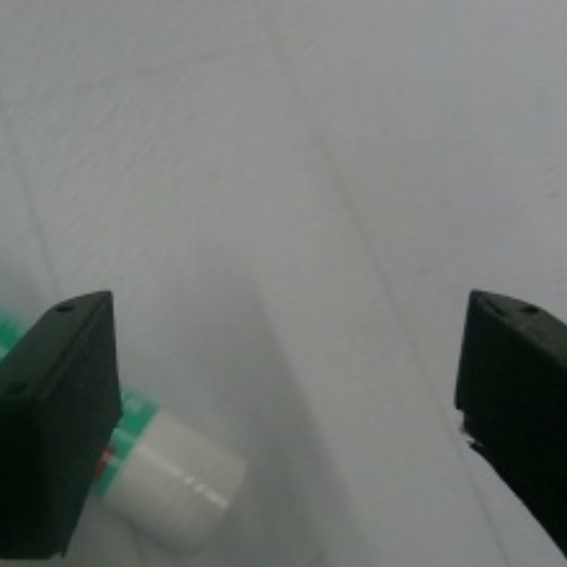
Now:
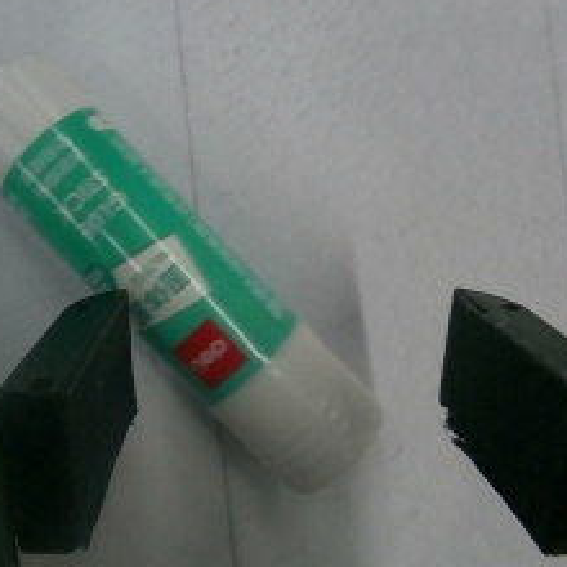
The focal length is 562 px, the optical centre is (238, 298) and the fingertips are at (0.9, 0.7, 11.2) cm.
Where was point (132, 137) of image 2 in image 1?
[4, 302]
